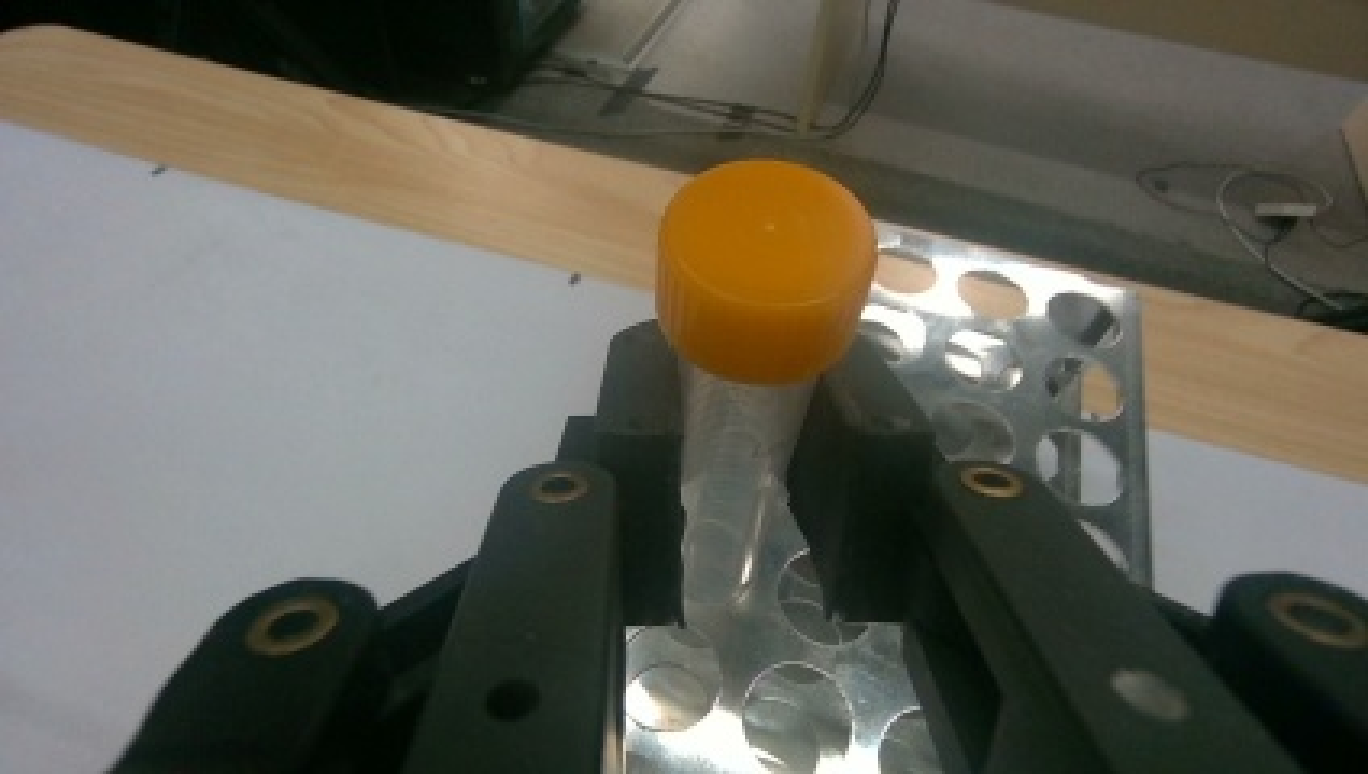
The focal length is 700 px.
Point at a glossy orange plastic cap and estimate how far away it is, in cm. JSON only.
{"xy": [766, 233], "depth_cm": 6.2}
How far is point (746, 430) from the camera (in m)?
0.08
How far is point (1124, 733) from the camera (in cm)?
4.5
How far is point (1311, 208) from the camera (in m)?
1.46
